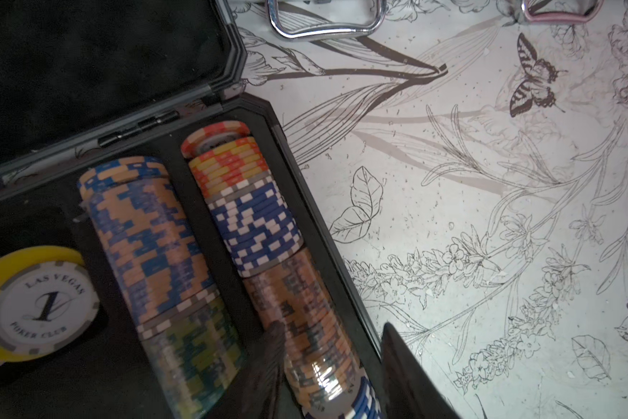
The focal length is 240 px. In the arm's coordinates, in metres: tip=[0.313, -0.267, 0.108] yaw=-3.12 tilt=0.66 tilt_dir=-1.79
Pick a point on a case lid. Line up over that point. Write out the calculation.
Case lid: at (106, 55)
Spot straight below the gripper: (322, 313)
Error right in the picture: about -0.119 m
Error up in the picture: about 0.129 m
Picture right, in the arm's axes = (cos(yaw), sin(yaw)) = (cos(-3.12), sin(-3.12)) = (-1.000, -0.022)
Picture up, in the arm's axes = (-sin(yaw), cos(yaw)) = (0.022, -1.000)
Move = error right * picture right + error up * picture up = -0.119 * (-1.000, -0.022) + 0.129 * (0.022, -1.000) = (0.122, -0.126) m
Goal = tip + move = (0.313, -0.267) + (0.122, -0.126) = (0.435, -0.393) m
Length of the move = sqrt(0.122^2 + (-0.126)^2) = 0.175 m
Already lined up (within 0.02 m)? 0.175 >= 0.02, so no
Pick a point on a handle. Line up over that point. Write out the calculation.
Handle: at (326, 30)
Spot straight below the gripper: (322, 313)
Error right in the picture: about 0.010 m
Error up in the picture: about 0.206 m
Picture right, in the arm's axes = (cos(yaw), sin(yaw)) = (cos(-3.12), sin(-3.12)) = (-1.000, -0.022)
Picture up, in the arm's axes = (-sin(yaw), cos(yaw)) = (0.022, -1.000)
Move = error right * picture right + error up * picture up = 0.010 * (-1.000, -0.022) + 0.206 * (0.022, -1.000) = (-0.005, -0.206) m
Goal = tip + move = (0.313, -0.267) + (-0.005, -0.206) = (0.308, -0.473) m
Length of the move = sqrt((-0.005)^2 + (-0.206)^2) = 0.206 m
Already lined up (within 0.02 m)? 0.206 >= 0.02, so no
